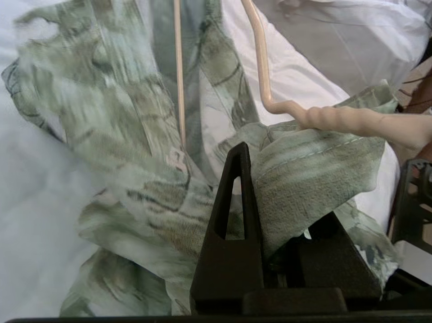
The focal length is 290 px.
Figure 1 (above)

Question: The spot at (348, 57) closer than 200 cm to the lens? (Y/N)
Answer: Y.

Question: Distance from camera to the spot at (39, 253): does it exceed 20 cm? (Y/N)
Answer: Y.

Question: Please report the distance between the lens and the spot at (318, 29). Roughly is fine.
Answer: About 96 cm.

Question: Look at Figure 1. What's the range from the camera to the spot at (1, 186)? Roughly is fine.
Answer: About 26 cm.

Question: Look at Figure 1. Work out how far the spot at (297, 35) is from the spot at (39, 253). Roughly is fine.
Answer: About 102 cm.

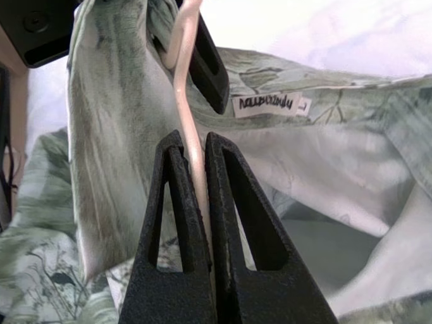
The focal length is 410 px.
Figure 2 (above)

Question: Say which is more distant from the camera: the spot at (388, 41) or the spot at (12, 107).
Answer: The spot at (12, 107).

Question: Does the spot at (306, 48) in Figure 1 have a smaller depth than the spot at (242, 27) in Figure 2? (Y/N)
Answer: N.

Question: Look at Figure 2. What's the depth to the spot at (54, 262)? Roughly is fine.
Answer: About 36 cm.

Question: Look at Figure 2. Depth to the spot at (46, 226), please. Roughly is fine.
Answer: About 37 cm.

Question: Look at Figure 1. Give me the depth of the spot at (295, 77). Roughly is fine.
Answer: About 51 cm.

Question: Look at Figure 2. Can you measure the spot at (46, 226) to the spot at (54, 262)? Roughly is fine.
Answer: About 3 cm.

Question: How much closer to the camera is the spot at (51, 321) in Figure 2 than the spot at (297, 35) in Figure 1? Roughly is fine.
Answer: 67 cm.

